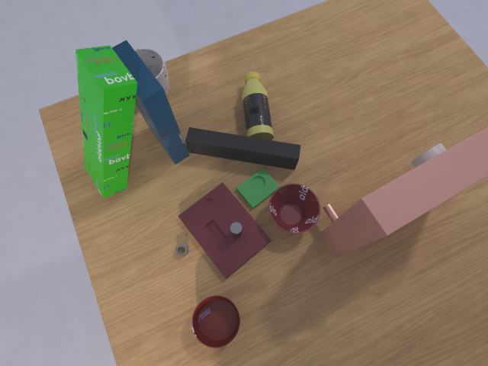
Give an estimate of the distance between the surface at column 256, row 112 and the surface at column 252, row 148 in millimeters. 72 mm
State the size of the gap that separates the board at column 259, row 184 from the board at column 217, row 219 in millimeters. 12 mm
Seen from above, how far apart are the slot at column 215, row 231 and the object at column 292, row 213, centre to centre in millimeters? 133 mm
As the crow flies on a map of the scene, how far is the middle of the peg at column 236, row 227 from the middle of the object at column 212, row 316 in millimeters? 138 mm
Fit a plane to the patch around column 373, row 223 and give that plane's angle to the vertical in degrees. 0°
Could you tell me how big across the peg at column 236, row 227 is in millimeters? 18 mm
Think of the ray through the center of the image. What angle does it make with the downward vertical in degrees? 19°
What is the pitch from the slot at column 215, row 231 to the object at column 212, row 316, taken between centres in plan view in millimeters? 138 mm
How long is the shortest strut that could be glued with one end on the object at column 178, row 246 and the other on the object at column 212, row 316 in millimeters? 79 mm
